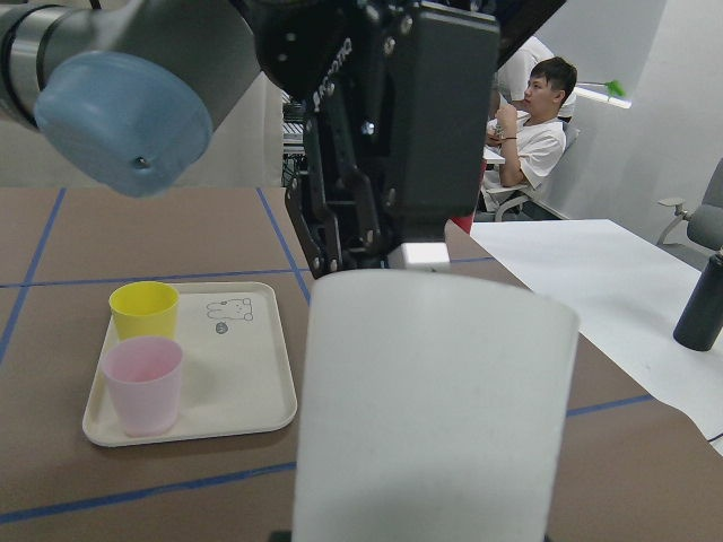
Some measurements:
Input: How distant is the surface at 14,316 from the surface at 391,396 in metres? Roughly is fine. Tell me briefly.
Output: 0.74 metres
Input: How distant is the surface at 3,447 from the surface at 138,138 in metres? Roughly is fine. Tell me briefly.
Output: 0.42 metres
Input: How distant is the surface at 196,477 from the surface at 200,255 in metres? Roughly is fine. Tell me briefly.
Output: 0.47 metres
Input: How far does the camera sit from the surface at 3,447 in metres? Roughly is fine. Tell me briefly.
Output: The surface at 3,447 sits about 0.51 metres away.
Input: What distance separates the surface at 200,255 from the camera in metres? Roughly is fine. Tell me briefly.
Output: Somewhere near 0.90 metres.
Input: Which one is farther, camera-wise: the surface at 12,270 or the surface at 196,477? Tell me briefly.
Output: Farther: the surface at 12,270
